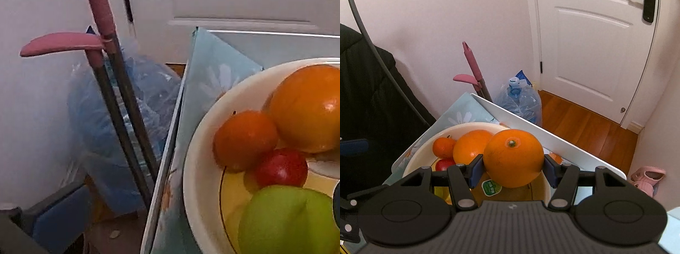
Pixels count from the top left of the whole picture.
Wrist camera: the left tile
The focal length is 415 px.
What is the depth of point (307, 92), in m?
0.247
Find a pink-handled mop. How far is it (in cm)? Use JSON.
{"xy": [98, 20], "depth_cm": 43.9}
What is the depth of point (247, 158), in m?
0.243
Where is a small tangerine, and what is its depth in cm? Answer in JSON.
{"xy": [245, 139], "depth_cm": 24.2}
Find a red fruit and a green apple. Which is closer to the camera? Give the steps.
Red fruit: pixel (281, 166), depth ≈ 23.6 cm
Green apple: pixel (287, 233), depth ≈ 18.2 cm
Compare the depths: 18.2 < 23.6
Closer: green apple
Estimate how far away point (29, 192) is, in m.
0.889
